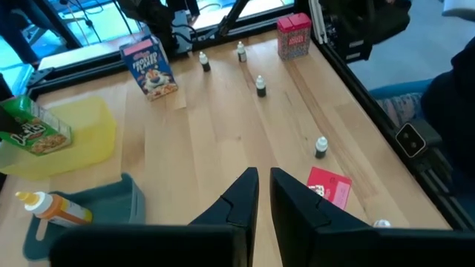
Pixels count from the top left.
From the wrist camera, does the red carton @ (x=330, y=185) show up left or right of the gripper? Right
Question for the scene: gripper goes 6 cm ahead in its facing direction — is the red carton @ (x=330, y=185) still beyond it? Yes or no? Yes
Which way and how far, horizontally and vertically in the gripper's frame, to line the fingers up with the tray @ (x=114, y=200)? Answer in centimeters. 22.6 cm to the left, 18.9 cm down
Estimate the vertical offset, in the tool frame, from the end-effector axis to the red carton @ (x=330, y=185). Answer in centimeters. 7.9 cm down
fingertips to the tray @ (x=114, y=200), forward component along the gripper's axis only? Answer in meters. 0.250 m
